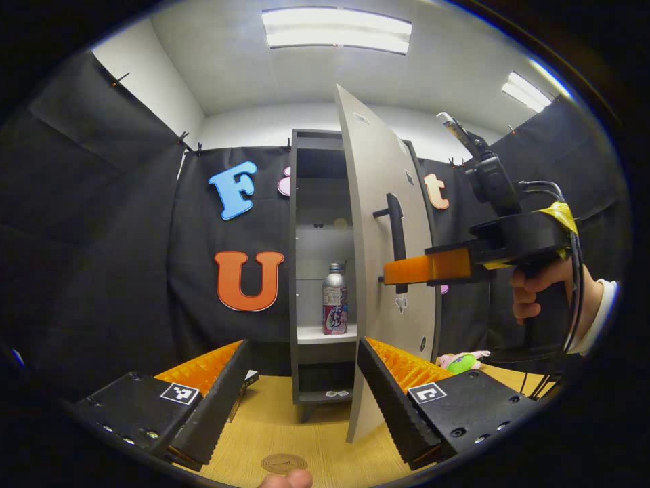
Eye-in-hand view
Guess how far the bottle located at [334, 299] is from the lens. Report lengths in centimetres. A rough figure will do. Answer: Looks like 49cm.
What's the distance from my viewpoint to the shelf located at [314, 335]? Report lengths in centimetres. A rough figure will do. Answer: 45cm, roughly.
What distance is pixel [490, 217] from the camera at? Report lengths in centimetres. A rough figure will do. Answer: The depth is 100cm.
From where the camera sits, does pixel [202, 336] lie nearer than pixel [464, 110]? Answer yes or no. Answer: Yes
